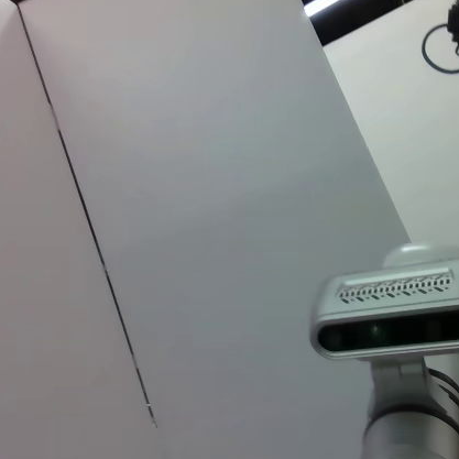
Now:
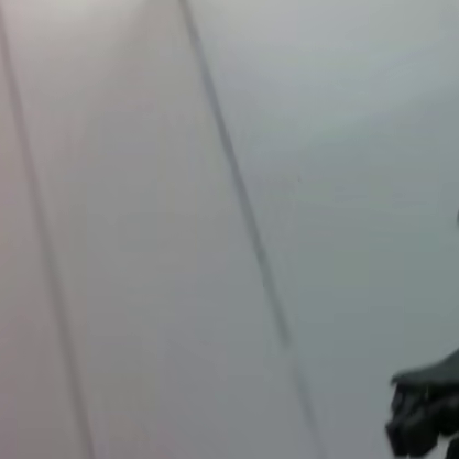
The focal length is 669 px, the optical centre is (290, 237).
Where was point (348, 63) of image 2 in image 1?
[214, 145]
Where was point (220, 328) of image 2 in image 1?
[67, 447]
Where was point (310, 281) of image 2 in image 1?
[173, 380]
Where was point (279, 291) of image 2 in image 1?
[135, 393]
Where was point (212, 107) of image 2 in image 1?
[60, 185]
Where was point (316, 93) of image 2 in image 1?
[179, 174]
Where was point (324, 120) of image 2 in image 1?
[188, 203]
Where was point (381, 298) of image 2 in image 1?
[252, 398]
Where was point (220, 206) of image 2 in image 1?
[68, 298]
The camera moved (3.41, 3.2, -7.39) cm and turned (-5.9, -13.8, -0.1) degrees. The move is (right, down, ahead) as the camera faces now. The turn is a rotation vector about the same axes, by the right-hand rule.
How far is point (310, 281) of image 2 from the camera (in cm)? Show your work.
In image 1: (173, 380)
Lens distortion: small
With the camera's turn undone = (173, 380) rotated by (5.9, 13.8, 0.1) degrees = (336, 308)
Parallax in y = 308 - 281 = 27 px
Pixels from centre = 308 - 237 = 71 px
Depth = (focal length * move down - pixels from centre * move ahead) / parallax = (669 * 3.2 - 71 * (-7.39)) / 27 = (2140.8 - (-524.69)) / 27 = 2665.49 / 27 = 98.7 cm
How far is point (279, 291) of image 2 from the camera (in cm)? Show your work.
In image 1: (135, 393)
Lens distortion: small
With the camera's turn undone = (135, 393) rotated by (5.9, 13.8, 0.1) degrees = (300, 318)
Parallax in y = 318 - 291 = 27 px
Pixels from centre = 318 - 237 = 81 px
Depth = (focal length * move down - pixels from centre * move ahead) / parallax = (669 * 3.2 - 81 * (-7.39)) / 27 = (2140.8 - (-598.59)) / 27 = 2739.39 / 27 = 101.5 cm
